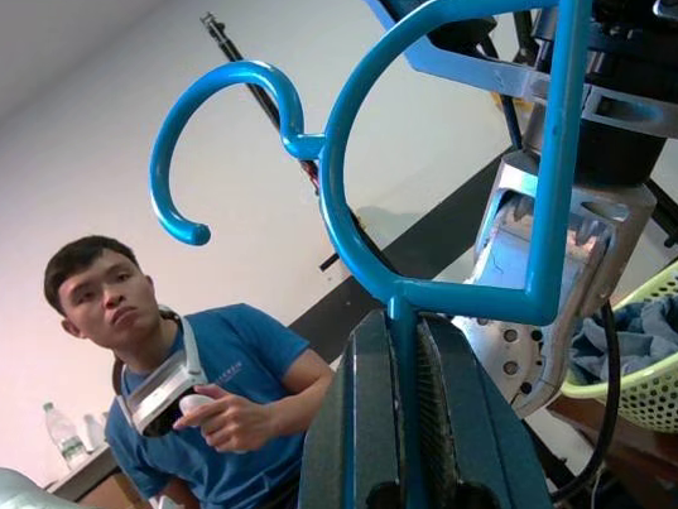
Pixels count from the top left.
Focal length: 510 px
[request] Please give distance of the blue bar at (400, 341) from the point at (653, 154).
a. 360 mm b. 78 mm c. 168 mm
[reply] c.
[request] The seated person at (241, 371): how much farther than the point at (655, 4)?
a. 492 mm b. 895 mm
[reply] b.
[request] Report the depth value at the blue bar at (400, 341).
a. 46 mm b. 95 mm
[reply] b.
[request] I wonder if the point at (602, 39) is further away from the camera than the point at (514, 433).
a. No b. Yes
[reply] b.
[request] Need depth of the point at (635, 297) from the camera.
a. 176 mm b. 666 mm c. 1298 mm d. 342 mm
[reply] b.
